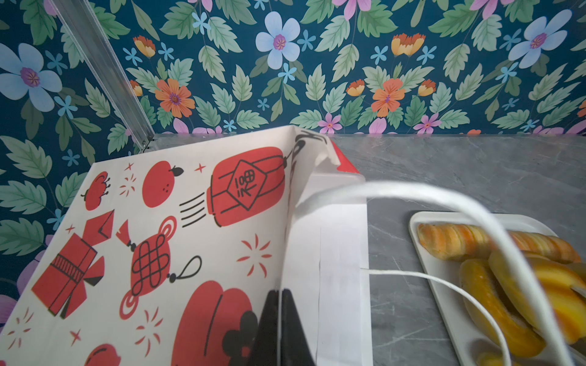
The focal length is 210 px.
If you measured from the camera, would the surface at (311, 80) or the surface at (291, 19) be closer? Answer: The surface at (291, 19)
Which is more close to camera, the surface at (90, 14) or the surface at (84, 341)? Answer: The surface at (84, 341)
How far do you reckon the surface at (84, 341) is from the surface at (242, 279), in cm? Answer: 12.9 cm
